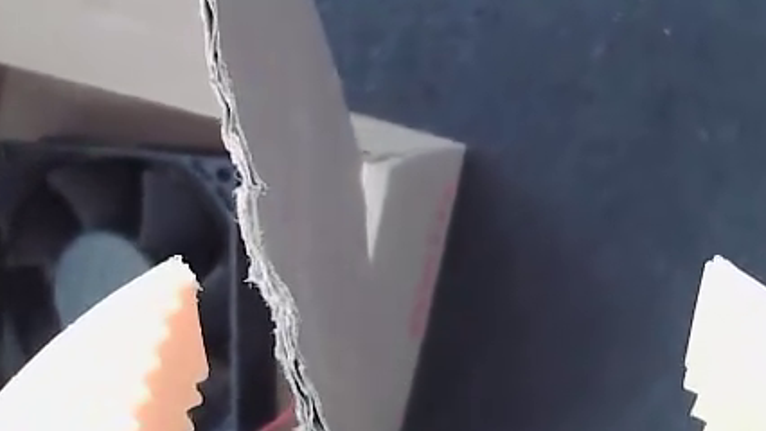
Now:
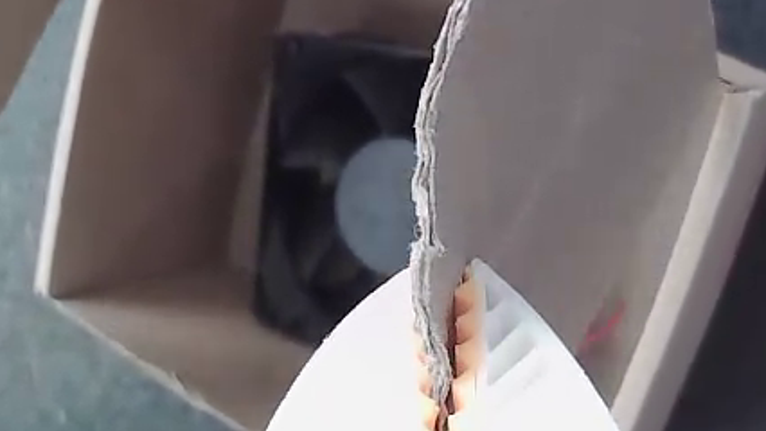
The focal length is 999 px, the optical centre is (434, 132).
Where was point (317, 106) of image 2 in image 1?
[27, 207]
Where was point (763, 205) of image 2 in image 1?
[453, 258]
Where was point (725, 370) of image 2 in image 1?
[443, 421]
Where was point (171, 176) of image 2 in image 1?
out of view
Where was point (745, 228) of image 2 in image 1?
[438, 283]
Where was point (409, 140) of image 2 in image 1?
[109, 232]
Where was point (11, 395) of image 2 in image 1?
out of view
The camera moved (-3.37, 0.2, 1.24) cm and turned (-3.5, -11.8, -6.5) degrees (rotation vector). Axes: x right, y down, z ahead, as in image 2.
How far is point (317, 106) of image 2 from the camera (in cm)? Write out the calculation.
In image 1: (27, 207)
Lens distortion: too large to triangulate
Estimated depth ≈ 31.0 cm
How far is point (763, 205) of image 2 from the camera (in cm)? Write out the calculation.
In image 1: (453, 258)
Lens distortion: too large to triangulate
Estimated depth ≈ 27.5 cm
